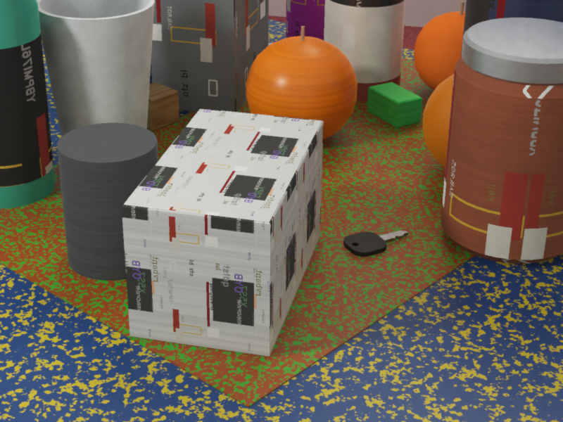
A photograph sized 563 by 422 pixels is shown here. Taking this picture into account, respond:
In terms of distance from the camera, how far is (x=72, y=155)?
570 millimetres

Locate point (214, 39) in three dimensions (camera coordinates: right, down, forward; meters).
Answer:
(-0.048, -0.124, 0.781)

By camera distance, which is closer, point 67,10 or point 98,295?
point 98,295

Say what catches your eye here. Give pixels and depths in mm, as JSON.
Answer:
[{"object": "box", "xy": [224, 231], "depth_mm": 505}, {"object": "block", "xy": [394, 105], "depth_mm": 784}]

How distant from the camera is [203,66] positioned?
31.24 inches

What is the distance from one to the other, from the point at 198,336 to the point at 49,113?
0.33m

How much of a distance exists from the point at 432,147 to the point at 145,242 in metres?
0.25

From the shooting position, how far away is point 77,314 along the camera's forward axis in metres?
0.57

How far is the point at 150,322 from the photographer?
539 mm

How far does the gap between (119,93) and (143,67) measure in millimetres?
23

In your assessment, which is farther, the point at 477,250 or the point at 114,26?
the point at 114,26

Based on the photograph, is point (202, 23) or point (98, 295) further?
point (202, 23)

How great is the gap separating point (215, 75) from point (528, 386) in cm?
37.3

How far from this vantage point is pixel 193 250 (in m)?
0.51

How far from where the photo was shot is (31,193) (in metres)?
0.67

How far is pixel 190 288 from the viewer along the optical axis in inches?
20.62

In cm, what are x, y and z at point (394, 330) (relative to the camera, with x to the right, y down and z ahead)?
(5.8, 6.2, 55.6)

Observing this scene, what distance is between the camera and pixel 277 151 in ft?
1.86
